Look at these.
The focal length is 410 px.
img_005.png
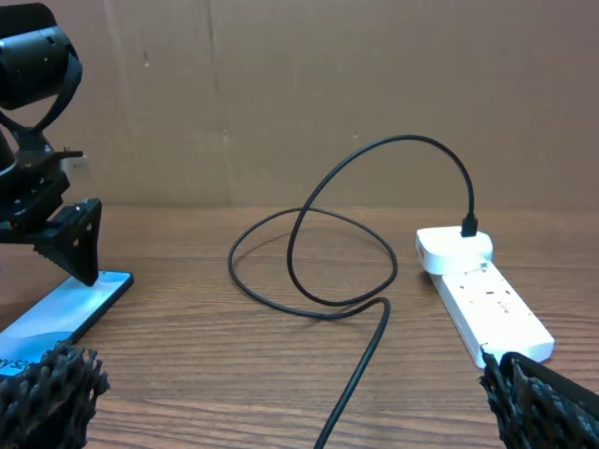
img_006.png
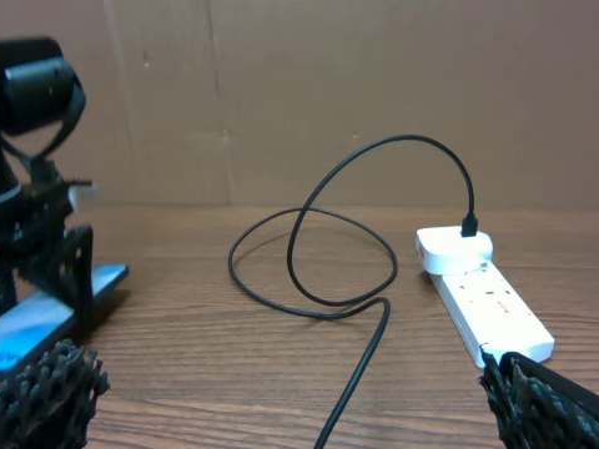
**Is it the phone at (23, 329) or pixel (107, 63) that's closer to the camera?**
The phone at (23, 329).

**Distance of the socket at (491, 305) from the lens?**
0.353 meters.

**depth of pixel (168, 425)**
0.289 meters.

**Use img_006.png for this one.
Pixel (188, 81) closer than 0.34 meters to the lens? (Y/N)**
N.

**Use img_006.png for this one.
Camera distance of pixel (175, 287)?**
0.448 meters.

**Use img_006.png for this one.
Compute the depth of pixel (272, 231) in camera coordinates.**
0.564 meters.

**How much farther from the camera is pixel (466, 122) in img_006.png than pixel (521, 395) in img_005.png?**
0.473 meters.

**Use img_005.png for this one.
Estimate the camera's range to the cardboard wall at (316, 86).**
0.558 meters.

